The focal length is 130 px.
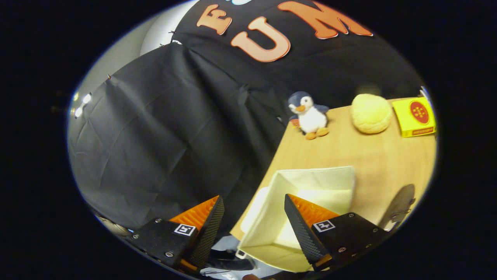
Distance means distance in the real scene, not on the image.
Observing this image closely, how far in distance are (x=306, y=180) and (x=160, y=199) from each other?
2.572 ft

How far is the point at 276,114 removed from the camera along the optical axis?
0.986m

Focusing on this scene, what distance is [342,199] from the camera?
252 mm

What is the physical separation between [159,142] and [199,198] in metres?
0.469

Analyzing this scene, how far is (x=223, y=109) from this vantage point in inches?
35.14

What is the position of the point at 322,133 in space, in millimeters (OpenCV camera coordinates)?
(305, -57, 493)

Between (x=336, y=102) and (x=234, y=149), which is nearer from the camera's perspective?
(x=336, y=102)

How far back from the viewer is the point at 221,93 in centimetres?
85.4

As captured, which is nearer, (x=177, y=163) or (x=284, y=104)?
(x=177, y=163)

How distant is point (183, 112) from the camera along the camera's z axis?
0.724 metres

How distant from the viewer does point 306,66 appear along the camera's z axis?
19.54 inches

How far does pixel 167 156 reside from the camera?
2.081 feet

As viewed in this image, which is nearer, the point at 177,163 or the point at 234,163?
the point at 177,163

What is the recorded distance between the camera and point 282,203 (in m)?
0.318

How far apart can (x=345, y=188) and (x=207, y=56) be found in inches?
48.50

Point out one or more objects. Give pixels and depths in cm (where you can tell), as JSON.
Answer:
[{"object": "yellow carton", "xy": [414, 115]}, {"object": "open cream storage box", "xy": [310, 187], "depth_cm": 32.8}, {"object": "toy penguin", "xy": [308, 115], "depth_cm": 51.0}, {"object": "round yellow plush ball", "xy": [371, 113]}, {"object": "light wooden table", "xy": [372, 159]}]

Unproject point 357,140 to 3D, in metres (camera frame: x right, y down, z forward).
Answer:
(0.397, -0.019, 0.355)

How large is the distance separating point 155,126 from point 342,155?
968 mm
